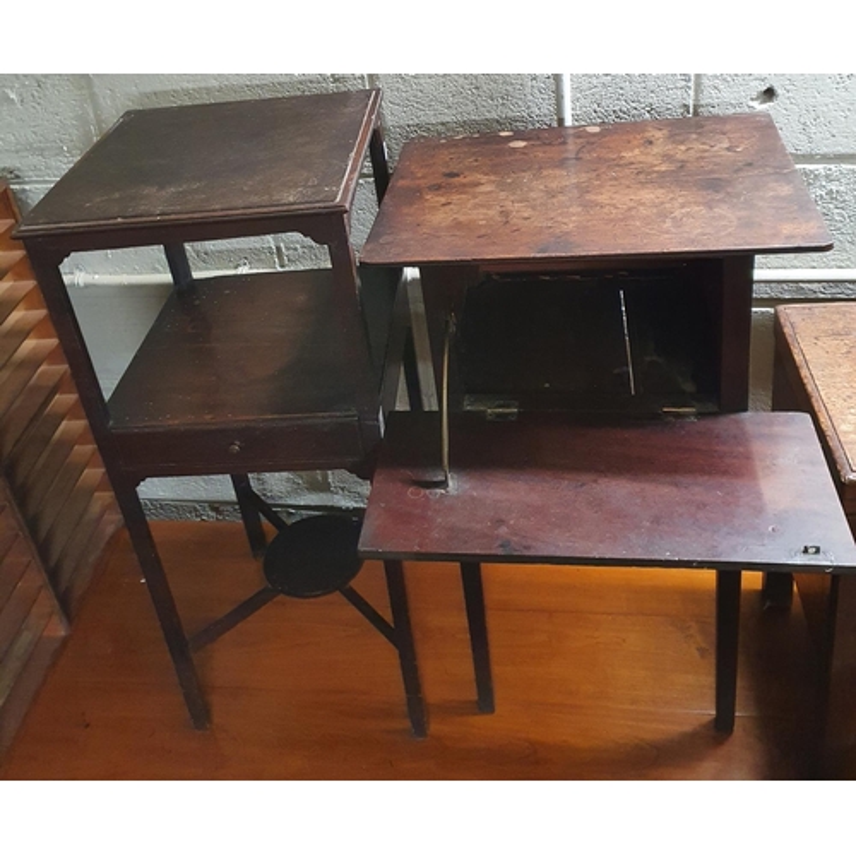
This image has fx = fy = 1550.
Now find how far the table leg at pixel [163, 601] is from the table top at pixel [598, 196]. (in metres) 0.84 m.
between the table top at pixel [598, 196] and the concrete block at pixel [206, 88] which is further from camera The concrete block.
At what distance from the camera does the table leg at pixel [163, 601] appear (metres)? 2.18 m.
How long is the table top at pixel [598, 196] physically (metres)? 0.51 m.
